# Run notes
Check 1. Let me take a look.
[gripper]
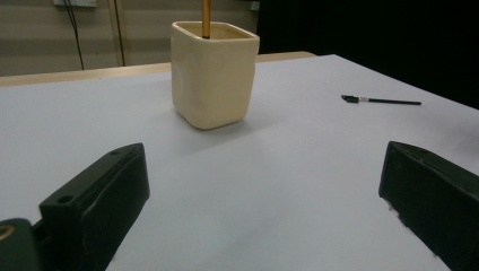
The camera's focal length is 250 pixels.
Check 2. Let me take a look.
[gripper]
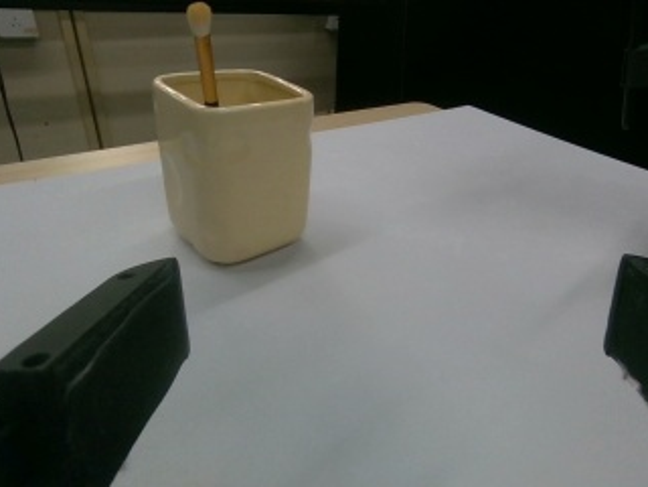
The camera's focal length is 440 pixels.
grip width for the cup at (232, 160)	95 millimeters.
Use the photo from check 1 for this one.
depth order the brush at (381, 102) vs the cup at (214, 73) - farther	The brush.
